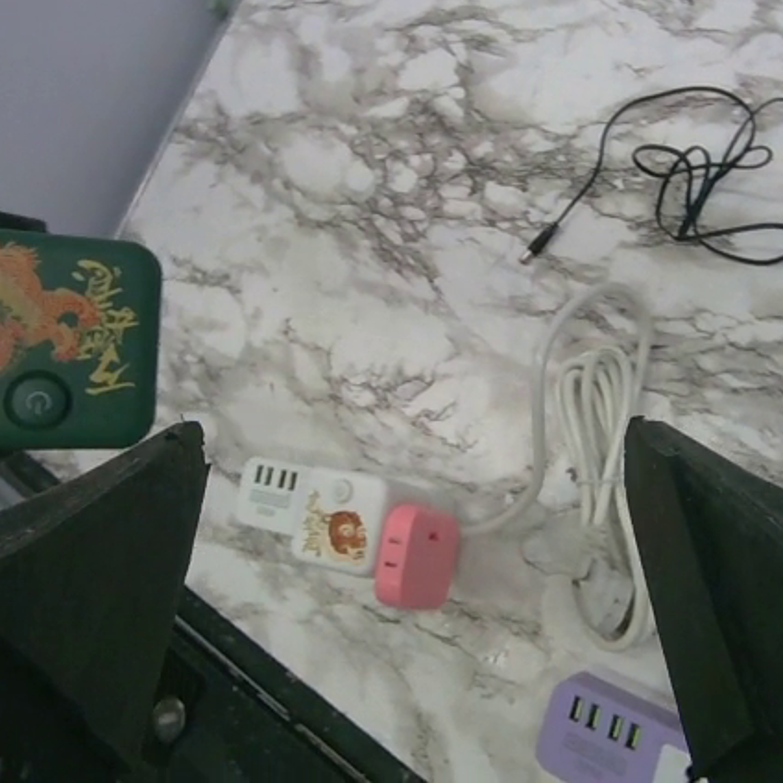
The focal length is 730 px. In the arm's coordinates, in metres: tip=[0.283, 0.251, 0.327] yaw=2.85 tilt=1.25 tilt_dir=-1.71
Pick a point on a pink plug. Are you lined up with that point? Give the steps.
Pink plug: pixel (418, 542)
Spot straight below the gripper: (672, 546)
Error right in the picture ≈ -0.126 m
Error up in the picture ≈ 0.003 m
Picture right, in the arm's axes = (cos(yaw), sin(yaw)) = (cos(2.85), sin(2.85)) = (-0.958, 0.287)
Picture up, in the arm's axes = (-sin(yaw), cos(yaw)) = (-0.287, -0.958)
Move = error right × picture right + error up × picture up = -0.126 × (-0.958, 0.287) + 0.003 × (-0.287, -0.958) = (0.120, -0.039) m
Goal = tip + move = (0.283, 0.251) + (0.120, -0.039) = (0.403, 0.212) m
Length of the move = √(0.120² + (-0.039)²) = 0.126 m
Lined up (within 0.02 m)? 0.126 ≥ 0.02, so no
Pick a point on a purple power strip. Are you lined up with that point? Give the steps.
Purple power strip: pixel (602, 735)
Spot straight below the gripper: (672, 546)
Error right in the picture ≈ -0.041 m
Error up in the picture ≈ -0.097 m
Picture right, in the arm's axes = (cos(yaw), sin(yaw)) = (cos(2.85), sin(2.85)) = (-0.958, 0.287)
Picture up, in the arm's axes = (-sin(yaw), cos(yaw)) = (-0.287, -0.958)
Move = error right × picture right + error up × picture up = -0.041 × (-0.958, 0.287) + (-0.097) × (-0.287, -0.958) = (0.067, 0.081) m
Goal = tip + move = (0.283, 0.251) + (0.067, 0.081) = (0.350, 0.332) m
Length of the move = √(0.067² + 0.081²) = 0.105 m
Lined up (within 0.02 m)? 0.105 ≥ 0.02, so no
